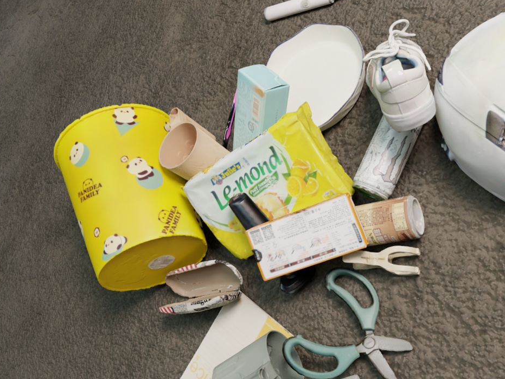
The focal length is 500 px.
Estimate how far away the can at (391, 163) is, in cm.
71.1
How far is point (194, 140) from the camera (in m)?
0.797
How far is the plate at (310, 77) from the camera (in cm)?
84.3
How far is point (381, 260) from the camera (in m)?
0.653
